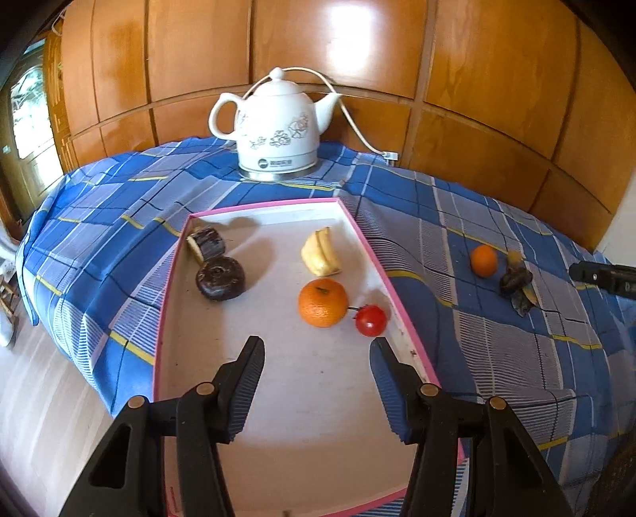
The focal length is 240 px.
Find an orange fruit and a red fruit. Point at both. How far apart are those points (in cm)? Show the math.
Orange fruit: pixel (323, 300), depth ≈ 17.8 cm
Red fruit: pixel (372, 320), depth ≈ 18.4 cm
Offset across the image ≈ 4.1 cm
Depth offset = 18.4 - 17.8 = 0.6 cm
Straight-line distance = sqrt(offset across the image^2 + depth offset^2) = sqrt(4.1^2 + 0.6^2) = 4.1 cm
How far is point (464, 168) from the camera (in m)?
0.457
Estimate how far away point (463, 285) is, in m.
0.254
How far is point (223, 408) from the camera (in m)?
0.067
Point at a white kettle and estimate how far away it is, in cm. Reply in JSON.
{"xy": [279, 124], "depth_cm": 32.3}
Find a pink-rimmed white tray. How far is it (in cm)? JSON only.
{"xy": [317, 448], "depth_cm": 13.5}
